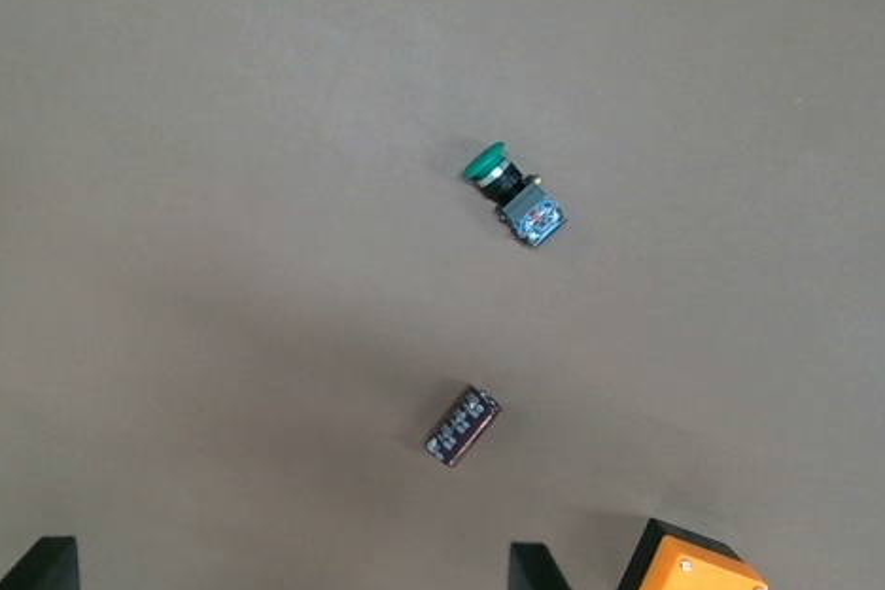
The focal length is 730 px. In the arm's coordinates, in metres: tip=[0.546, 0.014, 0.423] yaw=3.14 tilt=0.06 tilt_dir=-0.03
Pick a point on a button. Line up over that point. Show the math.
Button: at (513, 191)
Spot straight below the gripper: (361, 306)
Gap right in the image ≈ 0.117 m
Gap up in the image ≈ 0.090 m
Image right, in the arm's axes = (cos(yaw), sin(yaw)) = (cos(3.14), sin(3.14)) = (-1.000, 0.002)
Image up, in the arm's axes = (-sin(yaw), cos(yaw)) = (-0.002, -1.000)
Move = gap right × image right + gap up × image up = 0.117 × (-1.000, 0.002) + 0.090 × (-0.002, -1.000) = (-0.117, -0.090) m
Target = tip + move = (0.546, 0.014) + (-0.117, -0.090) = (0.429, -0.076) m
Distance to move = √((-0.117)² + (-0.090)²) = 0.148 m
Lined up before moving (within 0.02 m)? 0.148 ≥ 0.02, so no
